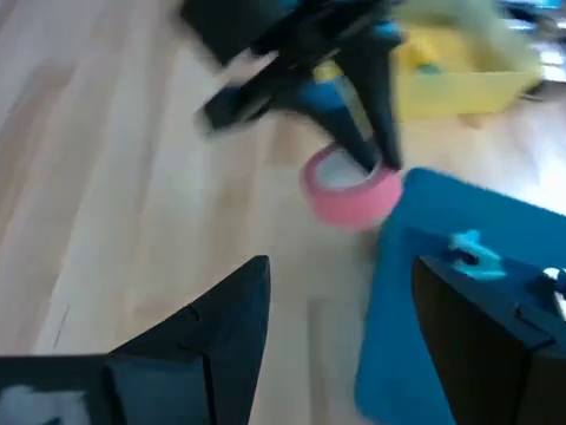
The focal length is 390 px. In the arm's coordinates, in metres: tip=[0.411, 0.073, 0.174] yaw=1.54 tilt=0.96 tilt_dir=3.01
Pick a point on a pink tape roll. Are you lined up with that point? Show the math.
Pink tape roll: pixel (354, 200)
Going straight down, the gripper lands at: (288, 389)
Error right in the picture ≈ 0.024 m
Error up in the picture ≈ 0.081 m
Picture right, in the arm's axes = (cos(yaw), sin(yaw)) = (cos(1.54), sin(1.54)) = (0.031, 1.000)
Picture up, in the arm's axes = (-sin(yaw), cos(yaw)) = (-1.000, 0.031)
Move = error right × picture right + error up × picture up = 0.024 × (0.031, 1.000) + 0.081 × (-1.000, 0.031) = (-0.080, 0.027) m
Target = tip + move = (0.411, 0.073) + (-0.080, 0.027) = (0.331, 0.100) m
Distance to move = √((-0.080)² + 0.027²) = 0.084 m
Lined up (within 0.02 m)? 0.084 ≥ 0.02, so no
